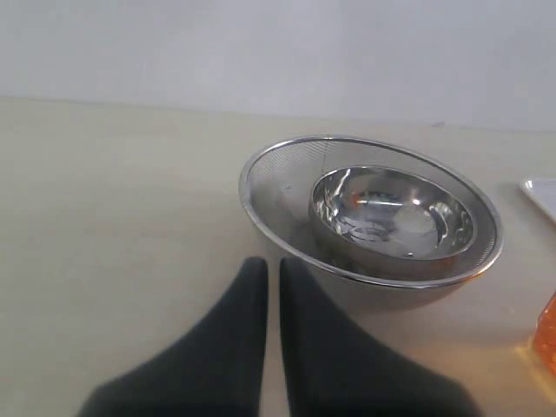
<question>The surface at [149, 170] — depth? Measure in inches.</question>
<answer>19.9</answer>
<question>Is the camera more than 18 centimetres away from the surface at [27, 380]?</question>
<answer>yes</answer>
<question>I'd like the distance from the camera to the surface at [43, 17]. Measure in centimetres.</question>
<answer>58.5</answer>
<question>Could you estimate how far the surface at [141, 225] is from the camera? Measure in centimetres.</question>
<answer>41.7</answer>
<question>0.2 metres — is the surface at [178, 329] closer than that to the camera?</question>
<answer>no</answer>
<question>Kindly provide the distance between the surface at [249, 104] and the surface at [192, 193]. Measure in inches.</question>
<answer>10.0</answer>
